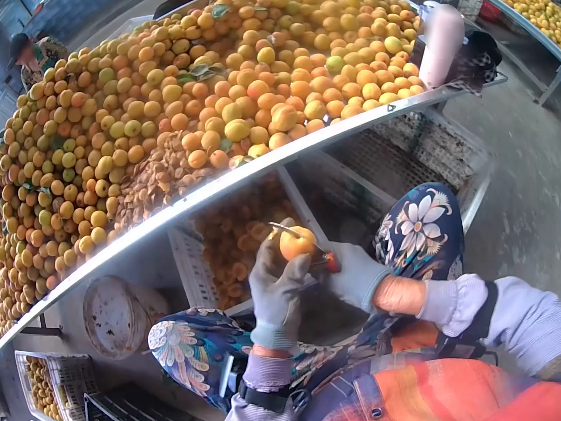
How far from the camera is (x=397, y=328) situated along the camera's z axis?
0.35 metres

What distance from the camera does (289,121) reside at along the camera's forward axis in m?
0.45

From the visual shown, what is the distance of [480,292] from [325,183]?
67.4 centimetres

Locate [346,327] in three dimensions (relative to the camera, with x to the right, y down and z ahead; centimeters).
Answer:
(20.2, 36.8, 73.7)

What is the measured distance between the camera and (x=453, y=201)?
346 millimetres

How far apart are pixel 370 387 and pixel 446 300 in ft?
0.42

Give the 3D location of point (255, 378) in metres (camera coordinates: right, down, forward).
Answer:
(-0.035, 0.198, 0.261)

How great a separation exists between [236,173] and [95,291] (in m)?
0.69

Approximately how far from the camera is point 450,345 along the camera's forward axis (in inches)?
9.22

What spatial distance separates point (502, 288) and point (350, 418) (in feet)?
0.73

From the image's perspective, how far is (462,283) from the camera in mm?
236

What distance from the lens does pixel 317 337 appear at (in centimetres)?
77.1

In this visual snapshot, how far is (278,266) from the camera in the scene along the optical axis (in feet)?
0.98

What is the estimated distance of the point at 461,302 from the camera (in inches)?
8.75

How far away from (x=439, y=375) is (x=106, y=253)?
0.60 m

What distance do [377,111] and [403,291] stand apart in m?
0.33

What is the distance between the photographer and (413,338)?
325 mm

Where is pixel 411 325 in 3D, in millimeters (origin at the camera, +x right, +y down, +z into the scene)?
(208, 185, 348)
